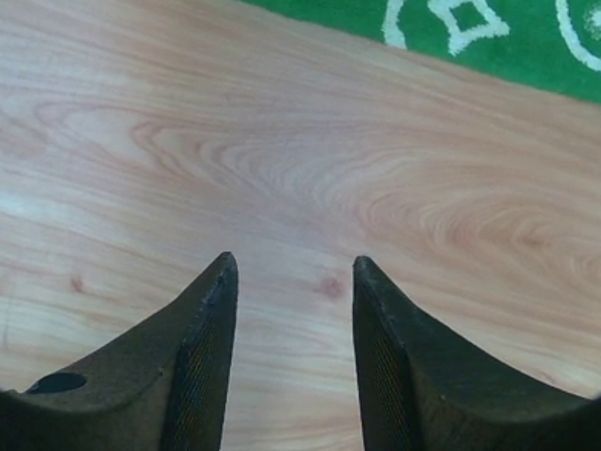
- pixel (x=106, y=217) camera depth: 28.4cm
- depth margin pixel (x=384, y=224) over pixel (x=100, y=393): 26.0cm
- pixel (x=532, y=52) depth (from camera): 30.5cm
